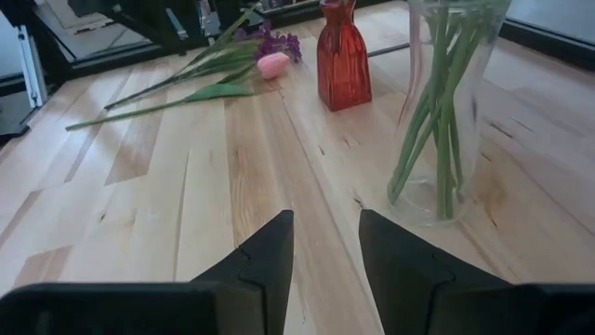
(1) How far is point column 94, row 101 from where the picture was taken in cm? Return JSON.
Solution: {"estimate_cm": 49.4}
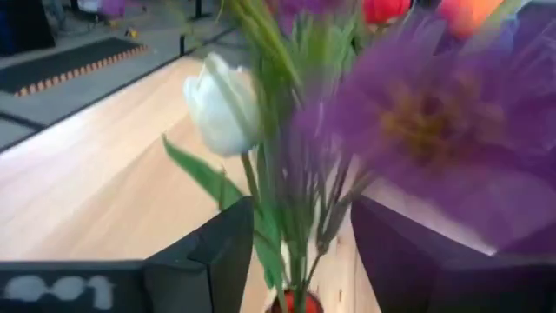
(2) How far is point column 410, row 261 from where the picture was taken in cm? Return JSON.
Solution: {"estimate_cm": 6.7}
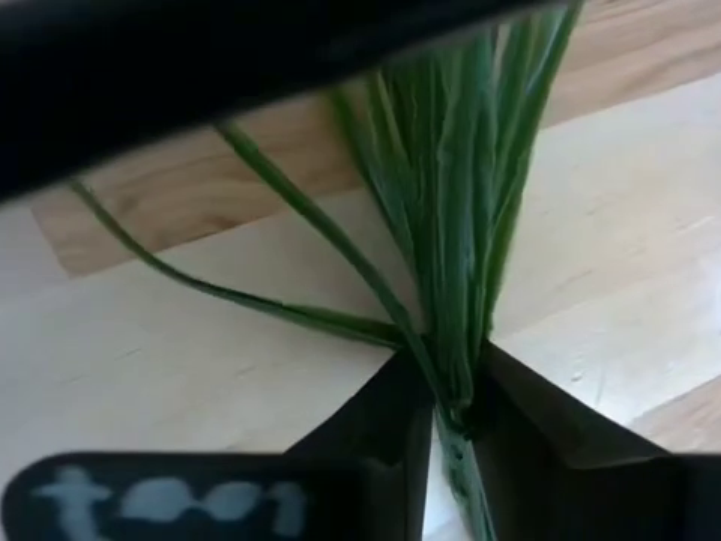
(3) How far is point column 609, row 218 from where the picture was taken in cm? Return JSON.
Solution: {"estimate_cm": 10.1}
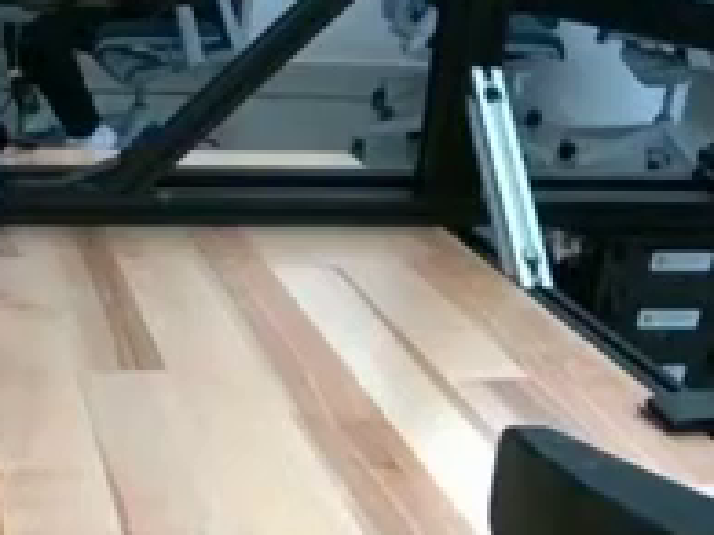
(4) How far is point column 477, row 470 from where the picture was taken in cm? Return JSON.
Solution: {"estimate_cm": 53.3}
